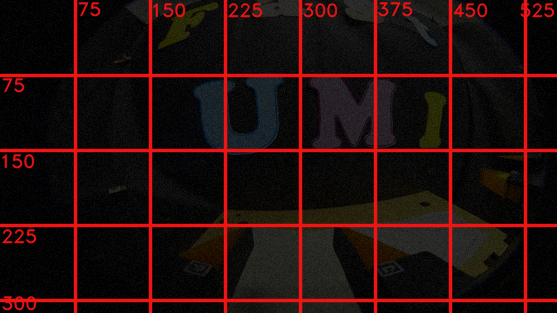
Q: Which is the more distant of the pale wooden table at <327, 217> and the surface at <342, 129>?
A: The pale wooden table at <327, 217> is deeper.
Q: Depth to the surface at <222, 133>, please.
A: Looks like 0.584 metres.
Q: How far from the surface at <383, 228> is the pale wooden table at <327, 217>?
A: Best guess: 0.248 metres.
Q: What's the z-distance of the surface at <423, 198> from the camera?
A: Its depth is about 0.600 metres.
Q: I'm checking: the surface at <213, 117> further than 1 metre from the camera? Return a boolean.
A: False
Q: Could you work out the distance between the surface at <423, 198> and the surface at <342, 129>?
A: It's about 0.632 metres.
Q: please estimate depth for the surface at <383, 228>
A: Somewhere near 0.486 metres.
